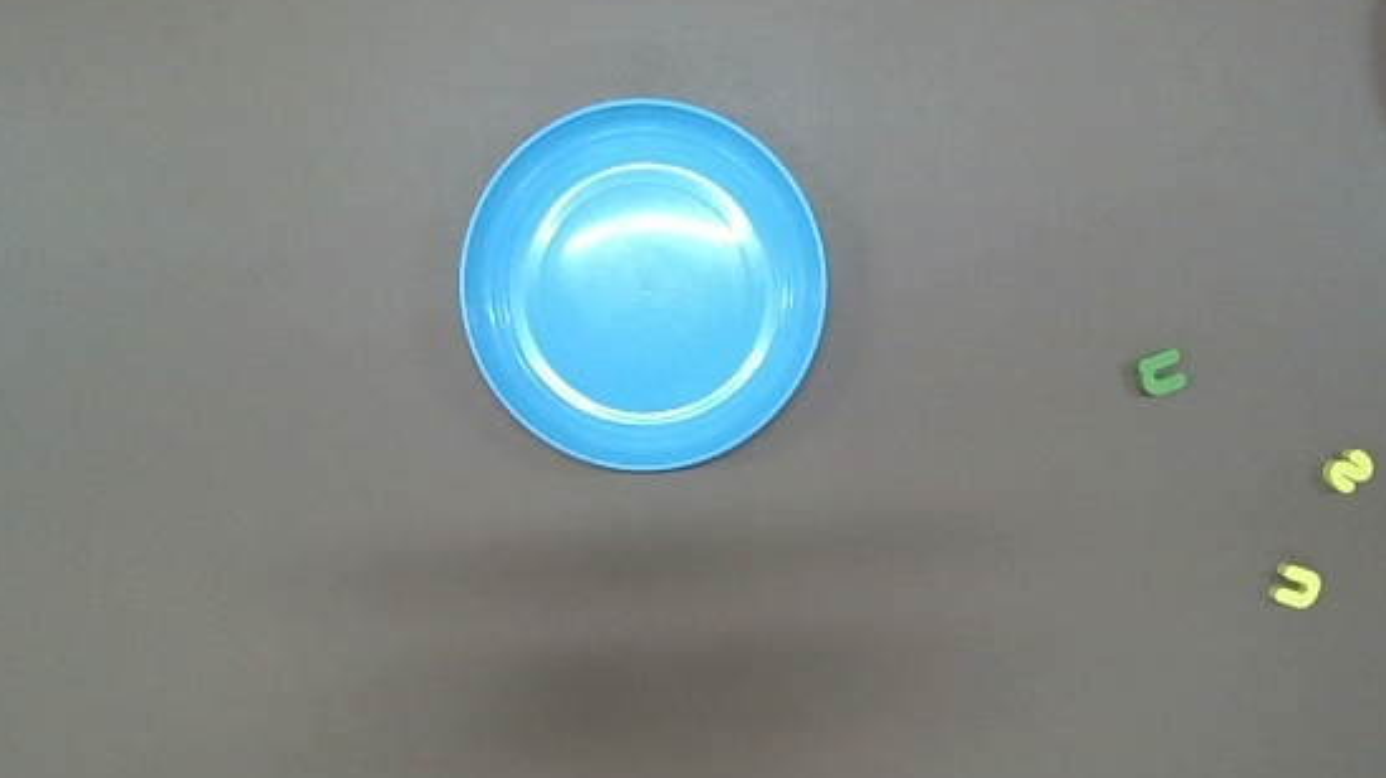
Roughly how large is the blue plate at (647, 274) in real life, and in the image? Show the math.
Actual size ≈ 19.7 cm
Edge pixels: (561, 449), (726, 119)
Apparent size = √((726 − 561)² + (449 − 119)²) = 369 px
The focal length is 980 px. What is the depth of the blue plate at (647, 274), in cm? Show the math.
Distance from the camera = focal length × actual size / apparent size = 980 × 19.7 / 369 = 52.3 cm
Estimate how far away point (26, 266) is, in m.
0.546
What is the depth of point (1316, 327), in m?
0.554
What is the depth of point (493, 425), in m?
0.560
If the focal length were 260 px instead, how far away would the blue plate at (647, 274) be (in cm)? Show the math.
Distance from the camera = focal length × actual size / apparent size = 260 × 19.7 / 369 = 13.9 cm
